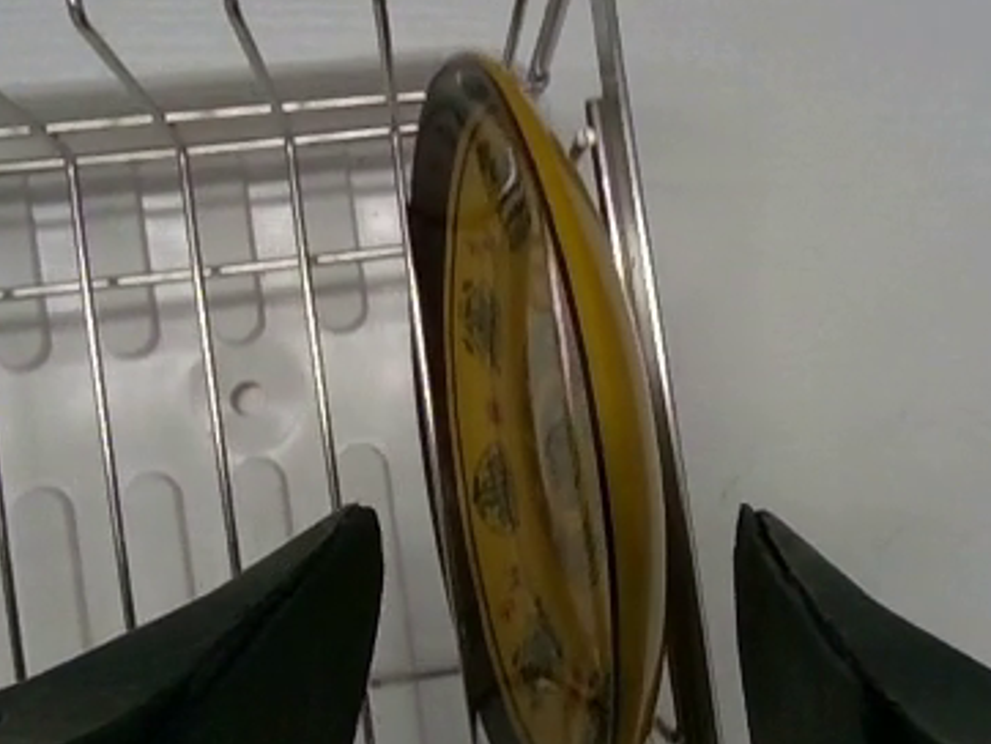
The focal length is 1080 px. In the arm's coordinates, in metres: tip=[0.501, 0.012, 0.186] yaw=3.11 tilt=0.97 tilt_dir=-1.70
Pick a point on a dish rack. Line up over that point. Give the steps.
Dish rack: at (67, 346)
Spot straight below the gripper: (509, 518)
Error right in the picture ≈ -0.117 m
Error up in the picture ≈ 0.045 m
Picture right, in the arm's axes = (cos(yaw), sin(yaw)) = (cos(3.11), sin(3.11)) = (-1.000, 0.032)
Picture up, in the arm's axes = (-sin(yaw), cos(yaw)) = (-0.032, -1.000)
Move = error right * picture right + error up * picture up = -0.117 * (-1.000, 0.032) + 0.045 * (-0.032, -1.000) = (0.116, -0.049) m
Target = tip + move = (0.501, 0.012) + (0.116, -0.049) = (0.617, -0.037) m
Length of the move = sqrt(0.116^2 + (-0.049)^2) = 0.126 m
Lined up before the move (within 0.02 m)? 0.126 >= 0.02, so no
